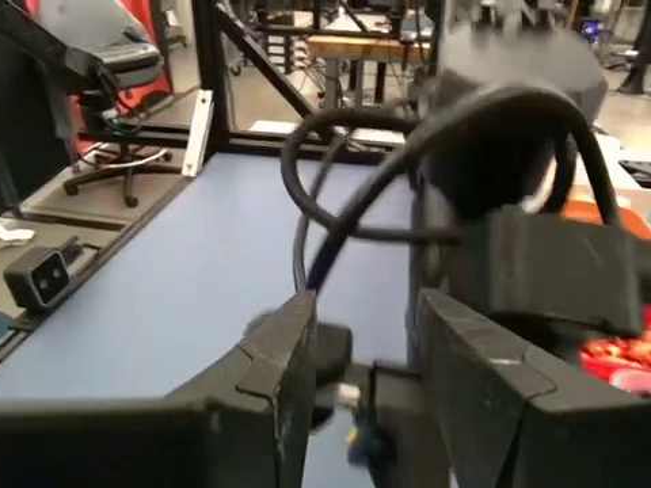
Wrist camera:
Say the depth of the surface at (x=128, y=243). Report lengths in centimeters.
Approx. 53.8 centimeters.
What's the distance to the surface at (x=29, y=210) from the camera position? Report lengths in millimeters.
Approx. 2558 millimeters.
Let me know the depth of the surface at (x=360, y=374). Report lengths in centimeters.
Approx. 15.6 centimeters.
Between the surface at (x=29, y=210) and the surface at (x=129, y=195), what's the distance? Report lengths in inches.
Approx. 21.9 inches.
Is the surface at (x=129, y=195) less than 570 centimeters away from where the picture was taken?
Yes.
